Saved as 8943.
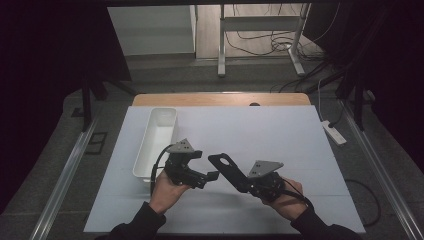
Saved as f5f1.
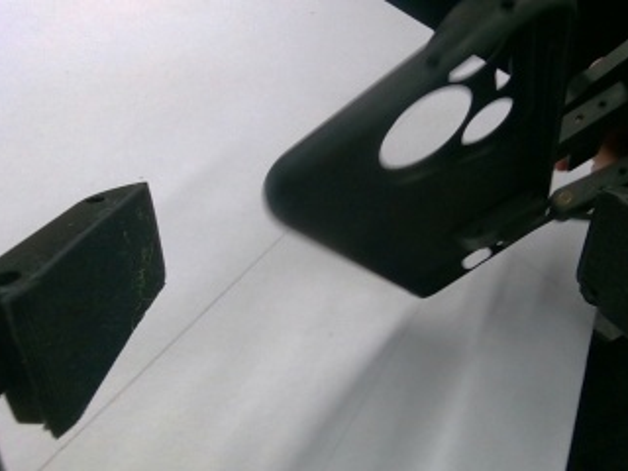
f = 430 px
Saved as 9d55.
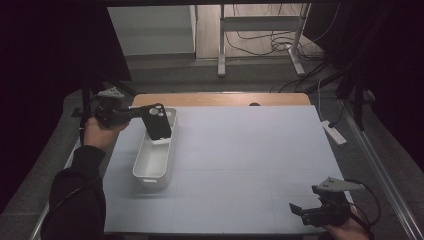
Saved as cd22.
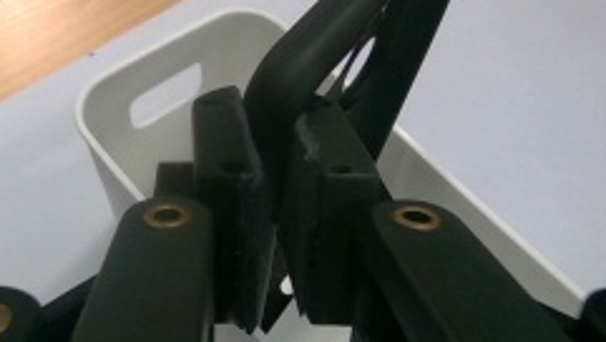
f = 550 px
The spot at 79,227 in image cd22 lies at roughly 27 cm from the camera.
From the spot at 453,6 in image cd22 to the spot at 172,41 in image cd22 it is 25 cm.
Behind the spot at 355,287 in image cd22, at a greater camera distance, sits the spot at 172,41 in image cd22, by 13 cm.
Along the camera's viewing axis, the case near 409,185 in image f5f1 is 15 cm out.
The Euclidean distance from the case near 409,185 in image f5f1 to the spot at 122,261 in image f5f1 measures 11 cm.
